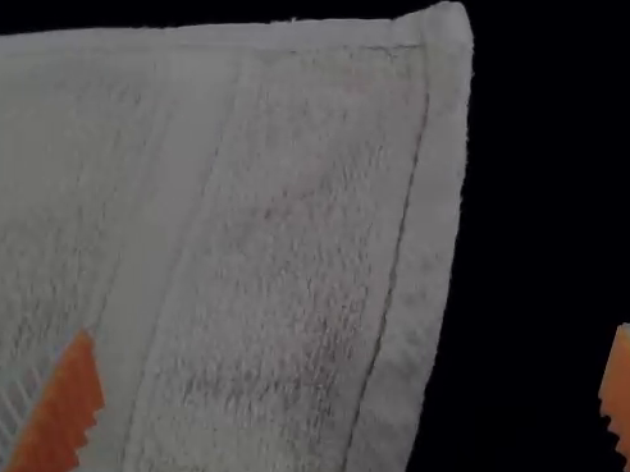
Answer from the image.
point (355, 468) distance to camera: 157 millimeters
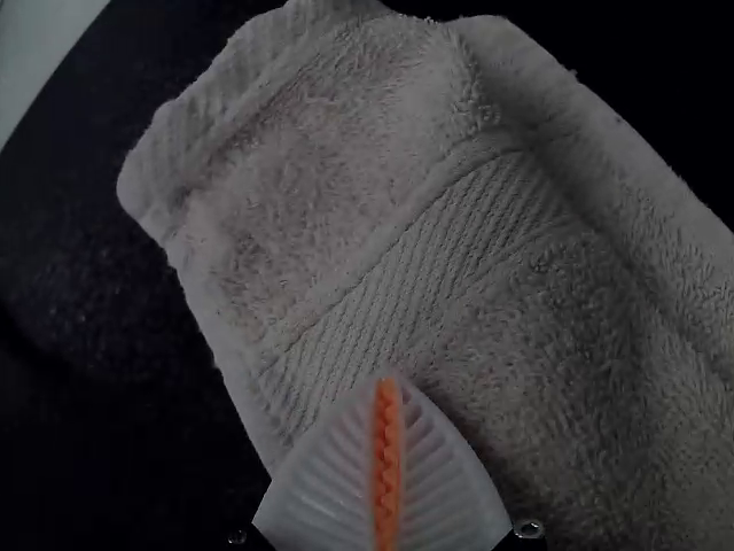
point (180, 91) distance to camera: 260 millimeters
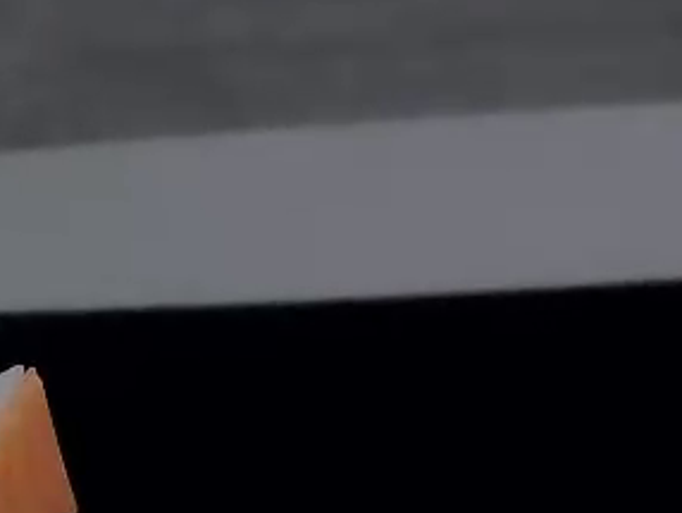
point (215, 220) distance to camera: 1001 millimeters
